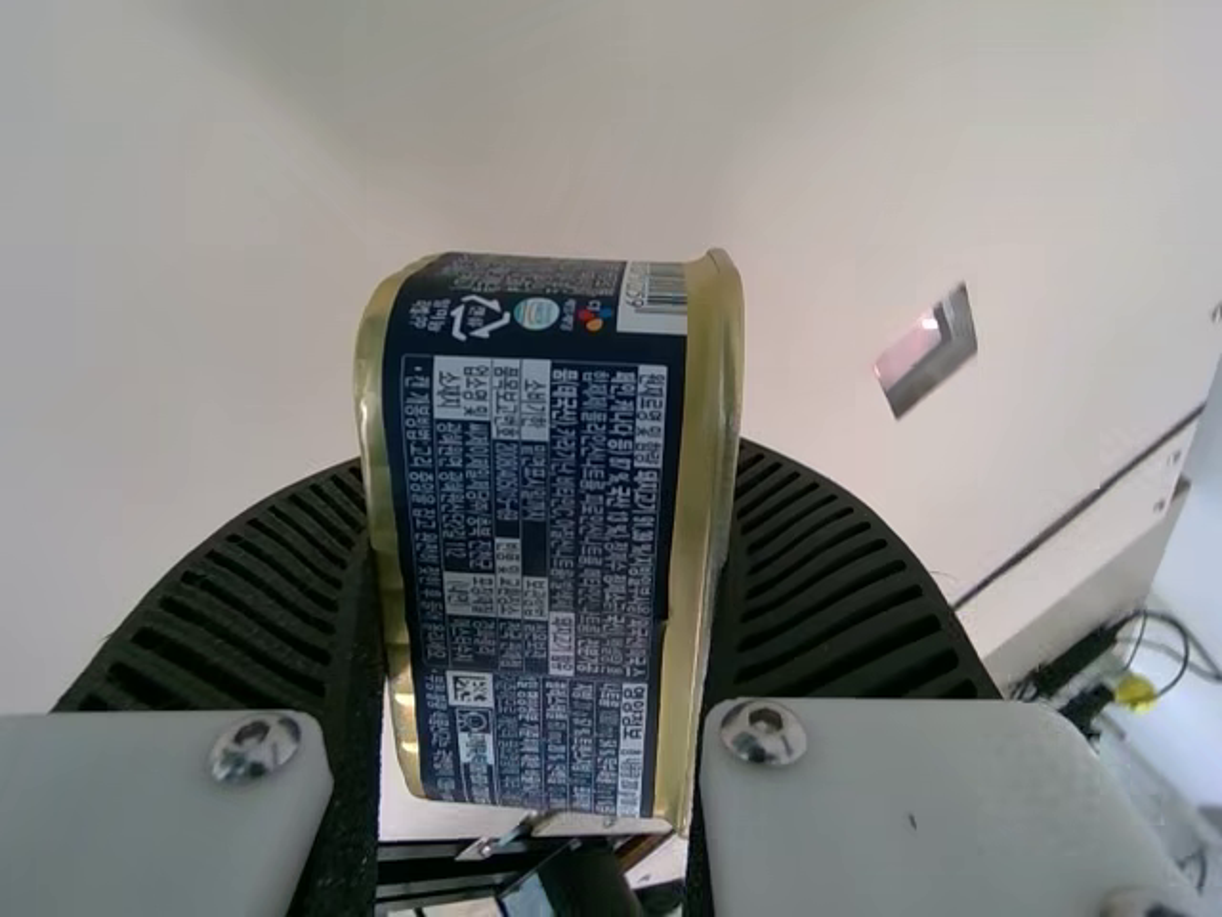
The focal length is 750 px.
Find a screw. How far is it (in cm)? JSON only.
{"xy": [256, 746], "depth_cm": 6.6}
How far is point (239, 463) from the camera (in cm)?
19.9
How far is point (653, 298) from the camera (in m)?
0.10
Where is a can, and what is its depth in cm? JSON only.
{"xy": [548, 402], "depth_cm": 9.3}
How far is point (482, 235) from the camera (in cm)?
19.1
